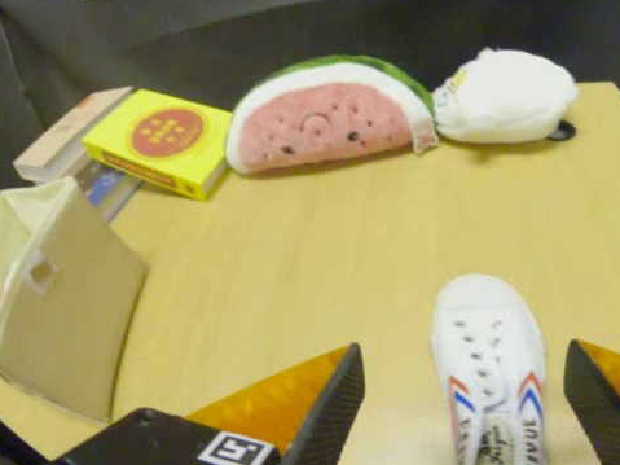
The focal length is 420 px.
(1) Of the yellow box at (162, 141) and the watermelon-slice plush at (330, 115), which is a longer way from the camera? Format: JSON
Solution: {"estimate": "yellow box"}
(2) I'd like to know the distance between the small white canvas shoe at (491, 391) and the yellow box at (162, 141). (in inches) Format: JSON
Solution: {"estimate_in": 23.8}
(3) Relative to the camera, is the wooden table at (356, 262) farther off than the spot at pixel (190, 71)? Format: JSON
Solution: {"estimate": false}
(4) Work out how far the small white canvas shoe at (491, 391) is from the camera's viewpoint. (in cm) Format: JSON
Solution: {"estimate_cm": 24.9}
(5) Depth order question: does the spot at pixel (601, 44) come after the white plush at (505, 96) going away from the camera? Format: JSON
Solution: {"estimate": true}
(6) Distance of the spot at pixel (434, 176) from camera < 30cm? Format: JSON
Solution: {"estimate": false}
